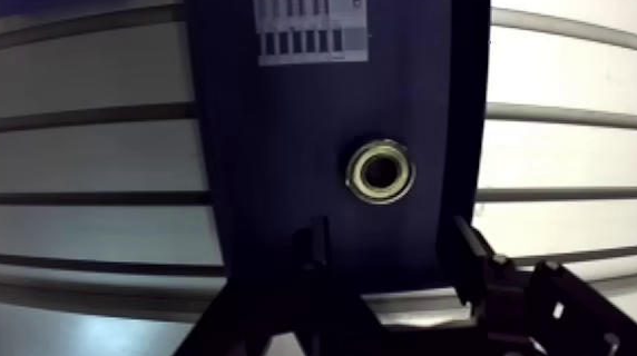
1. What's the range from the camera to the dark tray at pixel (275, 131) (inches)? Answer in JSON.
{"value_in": 8.1}
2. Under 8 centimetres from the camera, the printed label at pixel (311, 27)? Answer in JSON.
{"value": false}
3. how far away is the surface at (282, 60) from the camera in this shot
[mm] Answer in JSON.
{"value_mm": 190}
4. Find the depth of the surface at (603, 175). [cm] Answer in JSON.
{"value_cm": 22.8}
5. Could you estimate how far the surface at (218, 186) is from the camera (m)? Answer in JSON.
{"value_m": 0.198}
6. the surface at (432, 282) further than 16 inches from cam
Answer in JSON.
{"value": false}
